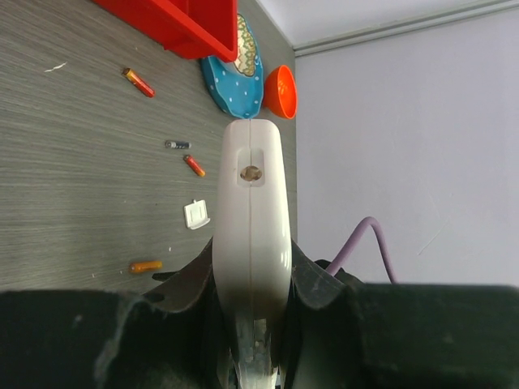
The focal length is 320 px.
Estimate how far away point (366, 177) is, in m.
0.857
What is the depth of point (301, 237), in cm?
92.3
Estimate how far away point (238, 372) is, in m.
0.099
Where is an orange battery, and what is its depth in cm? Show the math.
Location: (128, 73)
Edges: (124, 69), (153, 96)
Span in pixels = sqrt((153 - 124)^2 + (96 - 69)^2) = 40 px
Physical span: about 4.4 cm
Depth = focal length * physical span / span in pixels = 320 * 4.4 / 40 = 35.2 cm
